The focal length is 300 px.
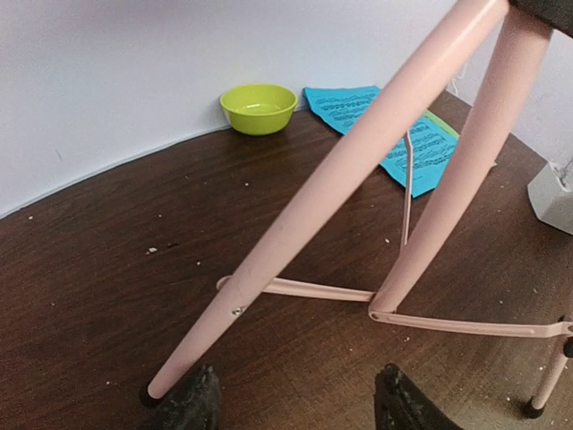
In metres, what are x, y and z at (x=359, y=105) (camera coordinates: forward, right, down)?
(0.532, 0.122, -0.225)

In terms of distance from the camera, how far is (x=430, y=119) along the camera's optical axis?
52.4cm

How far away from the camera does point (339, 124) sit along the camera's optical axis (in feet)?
1.543

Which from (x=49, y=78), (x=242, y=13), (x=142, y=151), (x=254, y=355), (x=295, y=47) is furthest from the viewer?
(x=295, y=47)

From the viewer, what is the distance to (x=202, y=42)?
362 mm

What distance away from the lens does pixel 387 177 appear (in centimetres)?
39.3

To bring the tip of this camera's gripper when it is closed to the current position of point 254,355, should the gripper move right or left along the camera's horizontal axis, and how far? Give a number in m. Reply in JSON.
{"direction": "left", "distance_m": 0.034}

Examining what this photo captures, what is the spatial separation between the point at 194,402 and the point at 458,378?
9.79 inches

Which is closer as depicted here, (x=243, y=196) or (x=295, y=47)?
(x=243, y=196)

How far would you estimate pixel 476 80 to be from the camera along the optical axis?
63.4 cm

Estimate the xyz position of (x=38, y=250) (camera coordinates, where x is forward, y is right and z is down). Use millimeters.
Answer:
(272, -310, 31)

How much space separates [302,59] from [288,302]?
1.344 feet

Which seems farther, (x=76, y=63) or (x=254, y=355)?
(x=76, y=63)

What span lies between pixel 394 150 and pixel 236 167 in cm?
23.5

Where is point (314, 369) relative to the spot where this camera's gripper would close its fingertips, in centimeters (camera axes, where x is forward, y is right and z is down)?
(13.4, 1.5, 6.5)

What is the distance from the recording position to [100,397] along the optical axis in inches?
7.39

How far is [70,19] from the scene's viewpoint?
0.776ft

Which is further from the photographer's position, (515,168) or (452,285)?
(515,168)

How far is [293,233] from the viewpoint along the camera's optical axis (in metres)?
0.091

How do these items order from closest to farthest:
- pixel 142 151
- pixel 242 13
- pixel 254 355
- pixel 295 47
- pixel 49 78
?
pixel 254 355, pixel 49 78, pixel 242 13, pixel 142 151, pixel 295 47

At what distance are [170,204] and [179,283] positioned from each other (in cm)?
10.9

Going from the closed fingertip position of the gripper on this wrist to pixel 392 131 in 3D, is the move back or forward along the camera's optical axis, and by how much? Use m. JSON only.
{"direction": "back", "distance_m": 0.018}

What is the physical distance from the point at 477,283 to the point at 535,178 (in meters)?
0.276

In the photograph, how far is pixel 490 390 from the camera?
21.1 cm

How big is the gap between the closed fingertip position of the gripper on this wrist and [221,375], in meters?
0.154

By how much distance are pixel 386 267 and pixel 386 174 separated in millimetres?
155

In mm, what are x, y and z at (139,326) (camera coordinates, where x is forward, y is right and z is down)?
(235, -139, 91)
